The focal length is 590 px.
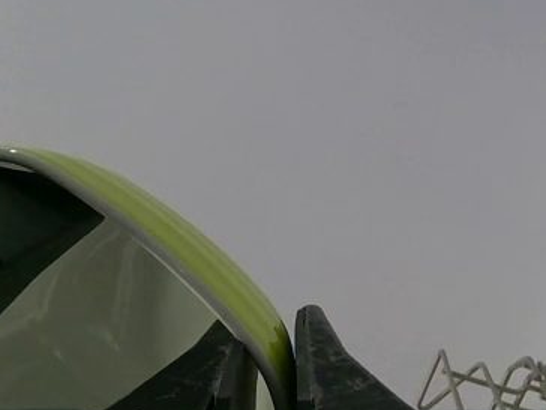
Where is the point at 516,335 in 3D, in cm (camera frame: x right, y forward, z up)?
(27.4, 63.6, -14.6)

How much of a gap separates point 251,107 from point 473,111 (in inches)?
8.74

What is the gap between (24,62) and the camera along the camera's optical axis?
0.619 metres

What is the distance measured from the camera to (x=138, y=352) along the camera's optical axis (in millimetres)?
174

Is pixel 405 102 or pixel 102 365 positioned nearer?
pixel 102 365

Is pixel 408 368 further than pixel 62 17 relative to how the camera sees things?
Yes

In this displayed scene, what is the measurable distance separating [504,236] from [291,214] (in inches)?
8.95

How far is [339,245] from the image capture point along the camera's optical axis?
2.078 feet

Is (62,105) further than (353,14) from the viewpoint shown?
Yes

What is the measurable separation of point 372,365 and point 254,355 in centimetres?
59.0

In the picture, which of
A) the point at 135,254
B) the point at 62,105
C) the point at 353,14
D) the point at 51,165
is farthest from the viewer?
the point at 62,105

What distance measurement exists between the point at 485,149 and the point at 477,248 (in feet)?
0.349

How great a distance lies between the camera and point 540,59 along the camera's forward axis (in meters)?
0.558

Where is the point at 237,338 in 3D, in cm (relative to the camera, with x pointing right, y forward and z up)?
(-0.7, 11.1, -2.6)

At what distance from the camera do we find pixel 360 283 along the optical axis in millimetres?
642

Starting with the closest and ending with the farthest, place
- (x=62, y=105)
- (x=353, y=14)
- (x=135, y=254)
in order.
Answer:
(x=135, y=254), (x=353, y=14), (x=62, y=105)

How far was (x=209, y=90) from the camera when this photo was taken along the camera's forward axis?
23.87 inches

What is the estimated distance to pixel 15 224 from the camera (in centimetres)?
11.2

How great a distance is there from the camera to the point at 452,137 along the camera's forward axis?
58.8cm

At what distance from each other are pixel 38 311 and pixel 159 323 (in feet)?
0.114

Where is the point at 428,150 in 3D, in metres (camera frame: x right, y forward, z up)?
(0.159, 0.595, 0.055)

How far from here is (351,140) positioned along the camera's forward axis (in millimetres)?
602

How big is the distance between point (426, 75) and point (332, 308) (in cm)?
26.8
